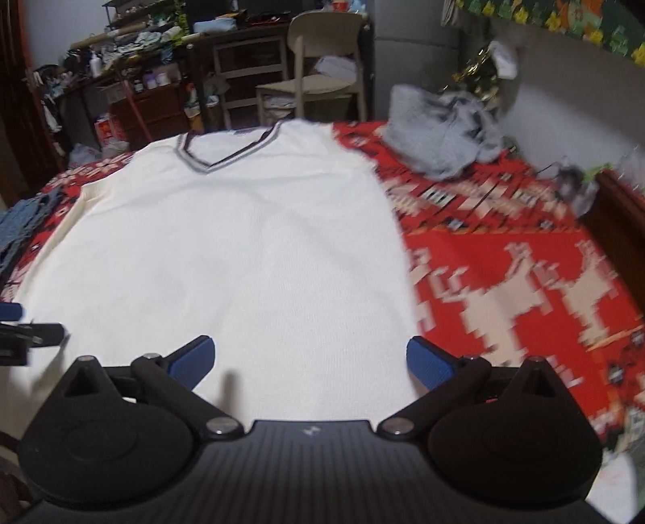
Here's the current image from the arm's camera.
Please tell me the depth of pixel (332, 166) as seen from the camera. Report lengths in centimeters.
Roughly 33.6 cm from the viewpoint.

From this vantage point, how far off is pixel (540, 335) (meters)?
0.174 m or so.

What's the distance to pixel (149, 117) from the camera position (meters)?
About 1.474 m.

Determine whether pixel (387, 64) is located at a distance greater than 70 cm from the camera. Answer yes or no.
yes

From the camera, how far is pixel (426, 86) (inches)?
Looks like 53.5 in.

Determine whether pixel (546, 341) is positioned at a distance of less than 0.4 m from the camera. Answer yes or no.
yes

